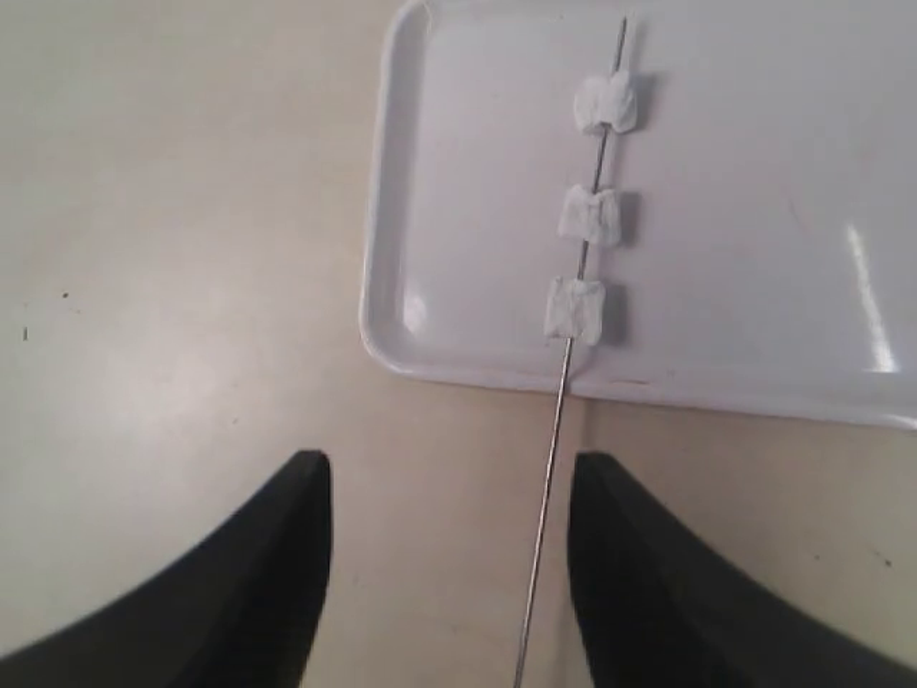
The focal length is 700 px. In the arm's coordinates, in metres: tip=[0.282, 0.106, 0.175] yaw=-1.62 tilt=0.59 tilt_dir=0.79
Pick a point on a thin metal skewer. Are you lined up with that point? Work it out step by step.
Thin metal skewer: at (622, 35)
Spot straight below the gripper: (655, 406)
Error right in the picture ~ -0.020 m
Error up in the picture ~ 0.166 m
Picture right, in the arm's axes = (cos(yaw), sin(yaw)) = (cos(-1.62), sin(-1.62)) = (-0.049, -0.999)
Picture up, in the arm's axes = (-sin(yaw), cos(yaw)) = (0.999, -0.049)
Move = error right * picture right + error up * picture up = -0.020 * (-0.049, -0.999) + 0.166 * (0.999, -0.049) = (0.167, 0.012) m
New position = tip + move = (0.282, 0.106) + (0.167, 0.012) = (0.449, 0.118) m
Length of the move = sqrt(0.167**2 + 0.012**2) = 0.167 m
Lined up (within 0.02 m)? 0.167 >= 0.02, so no
